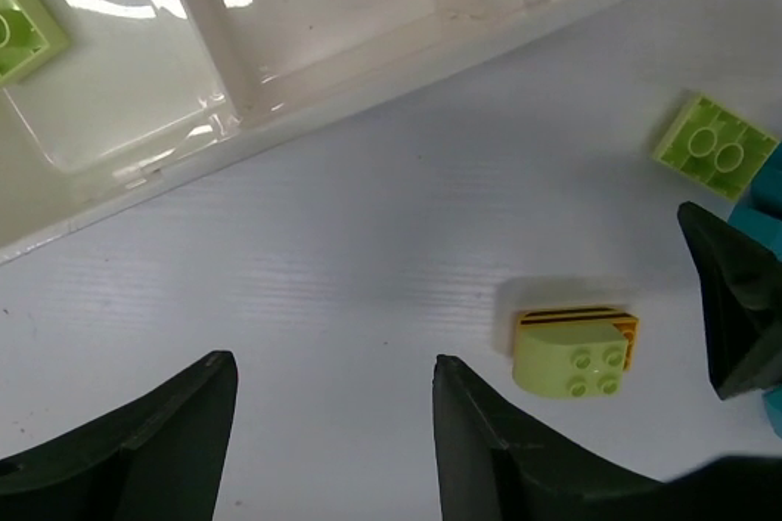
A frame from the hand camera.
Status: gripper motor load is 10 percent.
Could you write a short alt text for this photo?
Black gripper jaws over a pale surface with toy bricks and part of a white divided tray.
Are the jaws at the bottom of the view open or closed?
The jaws are open, with a gap between them.
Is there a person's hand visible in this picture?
No, there is no person's hand in view.
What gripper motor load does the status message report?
The status message reports a gripper motor load of 10 percent.
Left or right: where is the lime-and-orange brick at column 577, row 352 relative to the jaws?
right
What is the depth gap between the gripper fingertips and the lime-and-orange brick at column 577, row 352, along the approach direction only, in mm? A rough figure will do. Just the number.
76
